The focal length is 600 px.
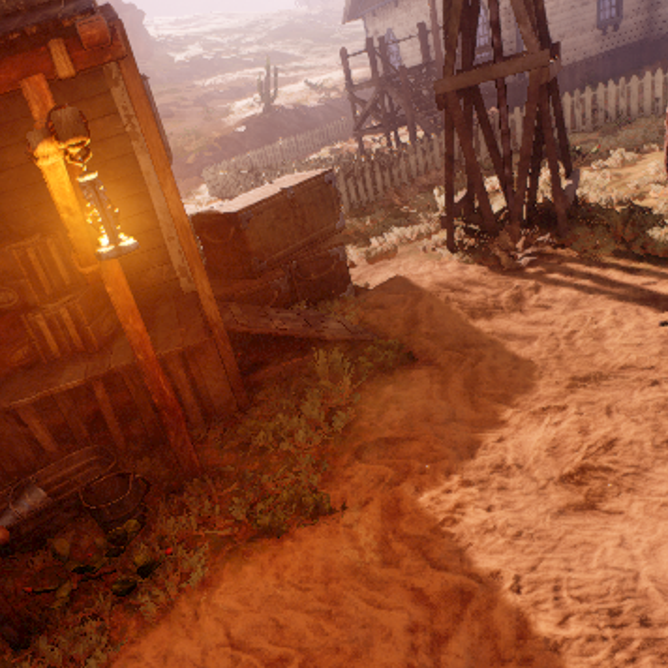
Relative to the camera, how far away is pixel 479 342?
6.63 metres

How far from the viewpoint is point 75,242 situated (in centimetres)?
407

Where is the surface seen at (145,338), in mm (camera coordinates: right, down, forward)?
(-1529, 55, 4747)

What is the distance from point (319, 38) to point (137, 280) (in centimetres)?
6190

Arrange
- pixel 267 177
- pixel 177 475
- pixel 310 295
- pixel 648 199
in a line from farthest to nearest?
pixel 267 177
pixel 648 199
pixel 310 295
pixel 177 475

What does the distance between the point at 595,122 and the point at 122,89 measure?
1360cm

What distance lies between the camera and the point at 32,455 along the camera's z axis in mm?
5744

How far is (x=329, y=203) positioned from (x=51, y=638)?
7.00 m

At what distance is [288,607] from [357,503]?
109 cm

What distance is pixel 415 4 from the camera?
89.4ft

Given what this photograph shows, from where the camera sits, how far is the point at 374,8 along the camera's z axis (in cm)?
2900

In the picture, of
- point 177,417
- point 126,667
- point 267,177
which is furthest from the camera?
point 267,177

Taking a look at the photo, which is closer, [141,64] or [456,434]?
[456,434]

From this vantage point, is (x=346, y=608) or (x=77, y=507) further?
(x=77, y=507)

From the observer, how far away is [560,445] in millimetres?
4732

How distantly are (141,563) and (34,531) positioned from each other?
5.09 ft

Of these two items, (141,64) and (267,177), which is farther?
(141,64)

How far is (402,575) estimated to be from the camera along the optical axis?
3.78 m

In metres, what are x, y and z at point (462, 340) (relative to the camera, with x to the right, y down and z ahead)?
(1.36, 0.11, 6.71)

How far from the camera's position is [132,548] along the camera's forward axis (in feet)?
14.6

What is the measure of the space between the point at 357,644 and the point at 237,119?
33572mm

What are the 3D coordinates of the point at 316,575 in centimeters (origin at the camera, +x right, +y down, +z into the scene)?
(-13, 166, 394)

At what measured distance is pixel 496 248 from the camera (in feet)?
28.1
